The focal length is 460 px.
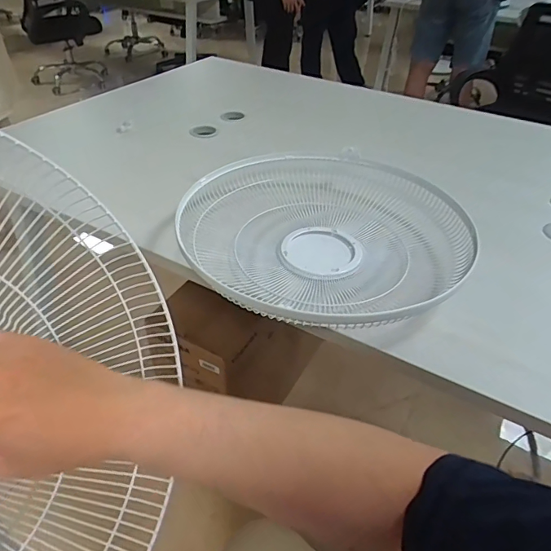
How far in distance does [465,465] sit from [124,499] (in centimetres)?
30.1

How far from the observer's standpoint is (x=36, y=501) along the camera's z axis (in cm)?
39.0

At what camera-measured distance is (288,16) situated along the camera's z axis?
257.2cm

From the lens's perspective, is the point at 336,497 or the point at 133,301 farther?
the point at 133,301

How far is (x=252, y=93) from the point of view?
121.2cm

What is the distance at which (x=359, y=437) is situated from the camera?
1.207 feet

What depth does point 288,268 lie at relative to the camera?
27.89 inches

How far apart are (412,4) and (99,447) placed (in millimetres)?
2599

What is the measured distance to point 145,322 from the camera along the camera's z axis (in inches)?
17.44

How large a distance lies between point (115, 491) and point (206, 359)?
1.661 ft

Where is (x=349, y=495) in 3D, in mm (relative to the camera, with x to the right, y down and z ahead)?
(56, 167, 352)

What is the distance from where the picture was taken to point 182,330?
36.63 inches

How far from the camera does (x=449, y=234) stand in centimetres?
73.7

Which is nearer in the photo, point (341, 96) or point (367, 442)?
point (367, 442)

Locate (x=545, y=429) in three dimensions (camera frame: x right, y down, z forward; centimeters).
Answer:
(31.2, 17.8, 53.7)

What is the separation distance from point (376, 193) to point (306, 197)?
13.1 cm

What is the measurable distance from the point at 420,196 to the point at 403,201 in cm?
3.5

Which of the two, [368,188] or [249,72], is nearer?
[368,188]

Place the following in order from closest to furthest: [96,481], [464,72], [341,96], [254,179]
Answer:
[96,481]
[254,179]
[341,96]
[464,72]

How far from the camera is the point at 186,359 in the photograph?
979 mm

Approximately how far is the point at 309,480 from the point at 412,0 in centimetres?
256.4

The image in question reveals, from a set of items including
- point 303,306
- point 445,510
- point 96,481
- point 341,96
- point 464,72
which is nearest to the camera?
point 445,510

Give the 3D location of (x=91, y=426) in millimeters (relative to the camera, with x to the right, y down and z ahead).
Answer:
(-124, 102, 315)
